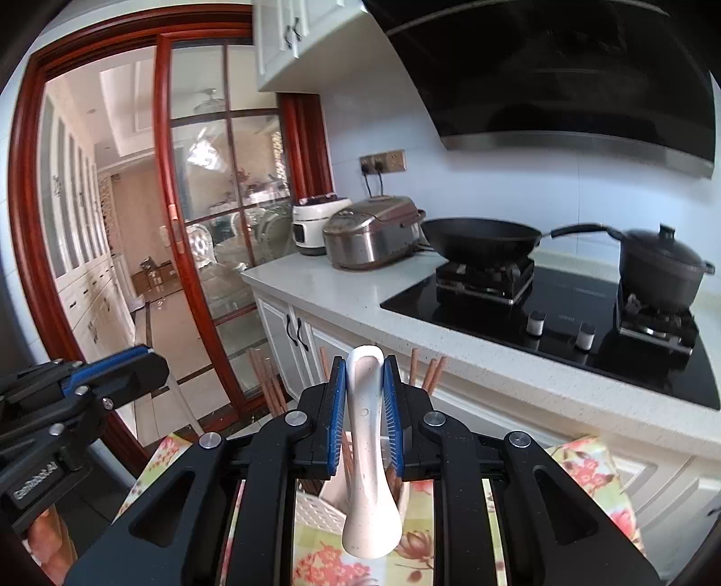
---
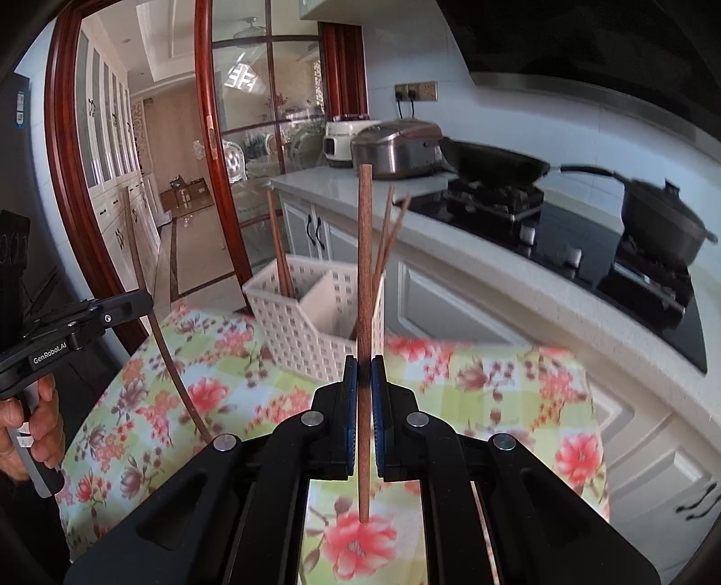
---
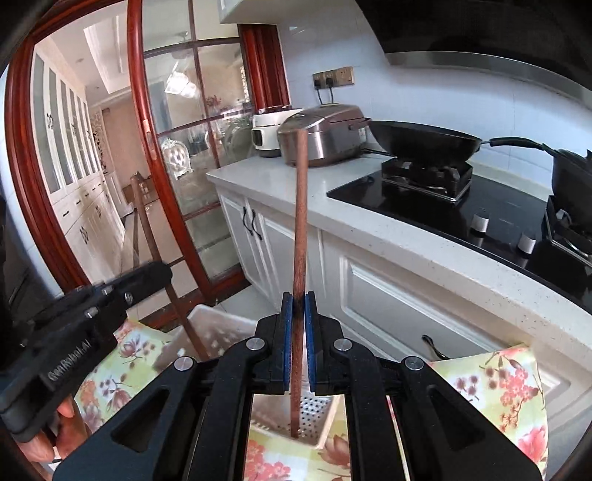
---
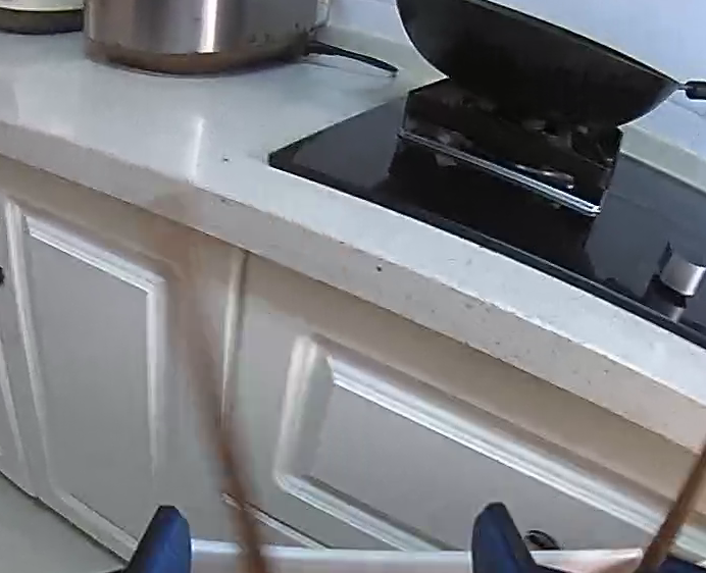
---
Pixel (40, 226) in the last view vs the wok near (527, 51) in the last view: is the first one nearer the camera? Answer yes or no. no
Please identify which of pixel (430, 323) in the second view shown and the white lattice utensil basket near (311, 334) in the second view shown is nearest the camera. the white lattice utensil basket near (311, 334) in the second view shown
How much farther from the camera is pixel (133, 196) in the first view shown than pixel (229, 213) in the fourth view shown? 3192 mm
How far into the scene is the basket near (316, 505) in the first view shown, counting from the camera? 205 mm
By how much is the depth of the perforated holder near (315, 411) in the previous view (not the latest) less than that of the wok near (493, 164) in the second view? 300 mm
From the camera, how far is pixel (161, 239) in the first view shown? 4429 mm
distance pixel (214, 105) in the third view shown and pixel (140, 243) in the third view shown 2187 mm
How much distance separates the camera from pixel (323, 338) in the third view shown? 88 mm
